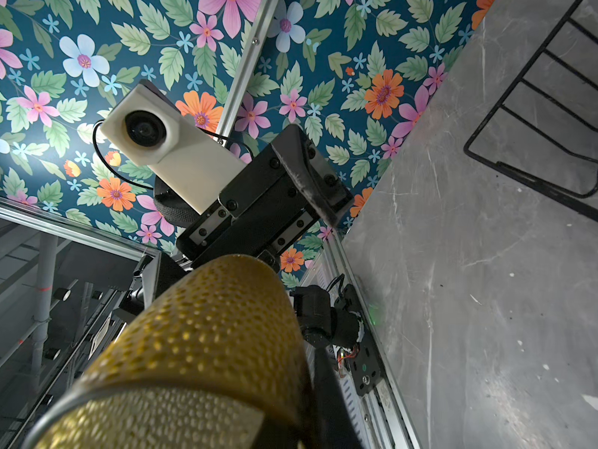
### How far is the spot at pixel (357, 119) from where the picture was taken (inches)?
24.8

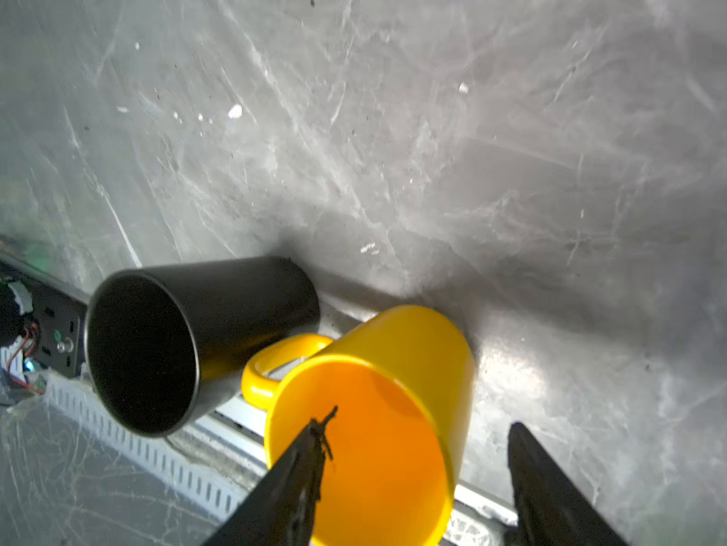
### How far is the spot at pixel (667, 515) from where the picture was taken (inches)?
6.0

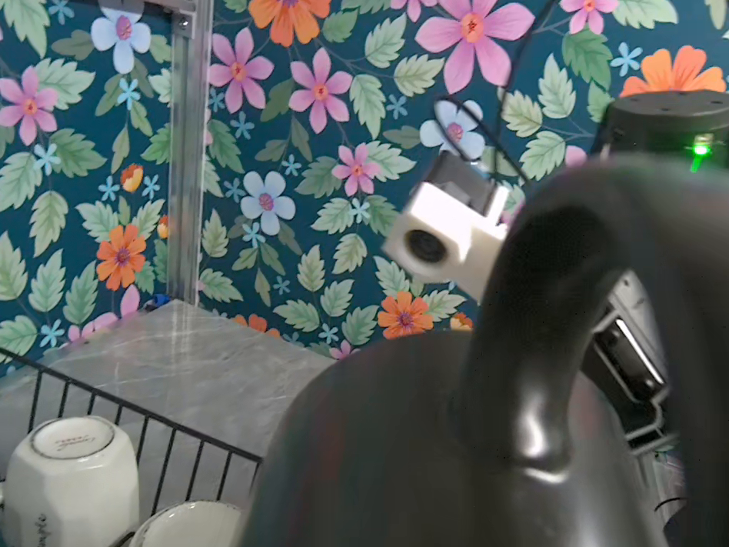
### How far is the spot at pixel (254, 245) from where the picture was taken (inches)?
34.0

